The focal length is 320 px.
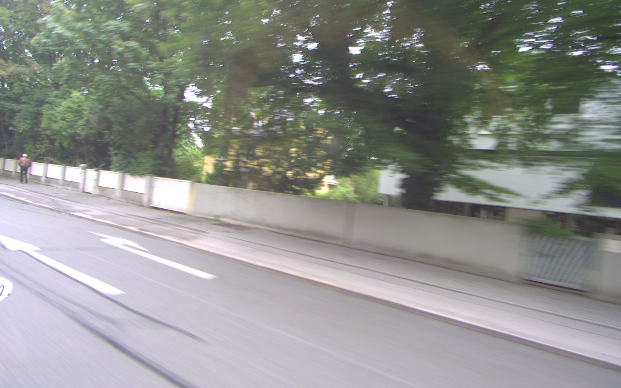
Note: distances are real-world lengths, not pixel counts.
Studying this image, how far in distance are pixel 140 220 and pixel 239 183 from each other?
418 centimetres

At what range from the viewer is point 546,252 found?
25.7 ft

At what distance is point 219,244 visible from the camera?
8826mm

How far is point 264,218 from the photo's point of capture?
40.2ft

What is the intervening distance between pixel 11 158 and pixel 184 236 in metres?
28.6

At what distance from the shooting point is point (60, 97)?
19.4m

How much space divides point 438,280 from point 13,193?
2000cm

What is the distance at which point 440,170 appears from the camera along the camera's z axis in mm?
10014

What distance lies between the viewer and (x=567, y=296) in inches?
288

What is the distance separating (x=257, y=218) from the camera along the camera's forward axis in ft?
40.8

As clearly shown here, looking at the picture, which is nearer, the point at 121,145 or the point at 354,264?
the point at 354,264

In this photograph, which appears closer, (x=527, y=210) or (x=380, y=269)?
(x=380, y=269)

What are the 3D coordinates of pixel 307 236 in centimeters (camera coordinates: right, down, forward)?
(-16, 116, 1124)

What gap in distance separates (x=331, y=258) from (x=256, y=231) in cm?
434

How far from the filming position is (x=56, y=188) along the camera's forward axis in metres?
20.1

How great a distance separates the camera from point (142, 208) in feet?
51.4

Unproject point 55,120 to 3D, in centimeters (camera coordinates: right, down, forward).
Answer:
(-1561, -480, 1939)

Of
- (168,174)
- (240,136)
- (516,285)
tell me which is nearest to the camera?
(516,285)

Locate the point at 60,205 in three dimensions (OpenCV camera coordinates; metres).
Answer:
(-10.70, 0.13, 13.57)

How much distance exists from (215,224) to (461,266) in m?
8.56

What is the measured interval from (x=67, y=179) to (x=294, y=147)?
15548mm

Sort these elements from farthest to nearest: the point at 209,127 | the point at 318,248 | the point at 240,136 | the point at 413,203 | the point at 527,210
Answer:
1. the point at 527,210
2. the point at 240,136
3. the point at 209,127
4. the point at 413,203
5. the point at 318,248

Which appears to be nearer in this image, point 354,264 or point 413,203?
point 354,264
